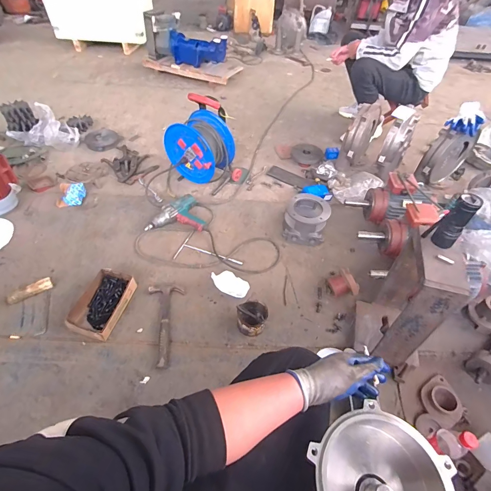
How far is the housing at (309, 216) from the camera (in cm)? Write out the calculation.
Edge pixels: (306, 193), (306, 245)
Actual size across the line of sight ≈ 23.0 cm
Apparent size = 245 − 193 = 52 px
Focal length ≈ 300 px
Distance from the camera = focal length × actual size / apparent size = 300 × 23.0 / 52 = 132.7 cm
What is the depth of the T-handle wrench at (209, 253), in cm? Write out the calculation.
Edge pixels: (172, 256), (243, 263)
Actual size across the line of sight ≈ 29.8 cm
Apparent size = √((243 − 172)² + (263 − 256)²) = 71 px
Distance from the camera = focal length × actual size / apparent size = 300 × 29.8 / 71 = 125.9 cm
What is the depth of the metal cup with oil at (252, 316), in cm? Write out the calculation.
Edge pixels: (252, 301), (252, 336)
Actual size across the line of sight ≈ 12.3 cm
Apparent size = 336 − 301 = 35 px
Distance from the camera = focal length × actual size / apparent size = 300 × 12.3 / 35 = 105.4 cm
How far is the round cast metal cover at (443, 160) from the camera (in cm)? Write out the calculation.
Edge pixels: (416, 179), (480, 131)
Actual size across the line of sight ≈ 40.1 cm
Apparent size = √((480 − 416)² + (179 − 131)²) = 80 px
Distance from the camera = focal length × actual size / apparent size = 300 × 40.1 / 80 = 150.4 cm
